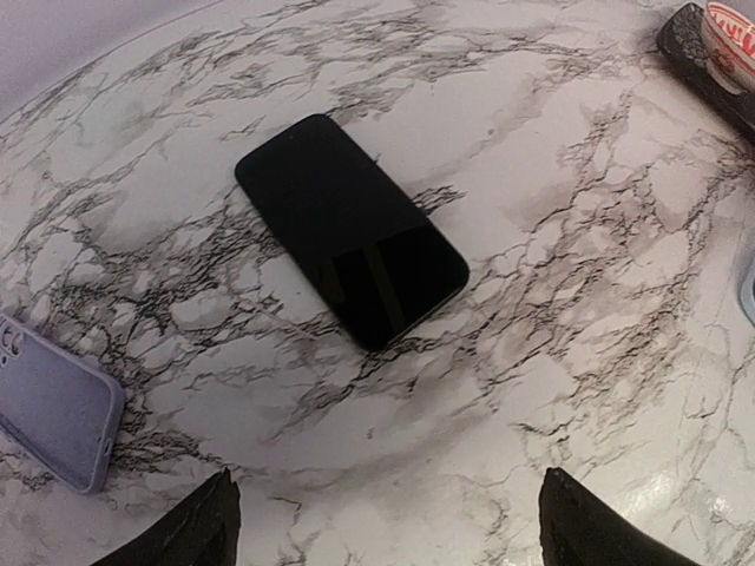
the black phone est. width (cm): 7.0
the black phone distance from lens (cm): 20.9
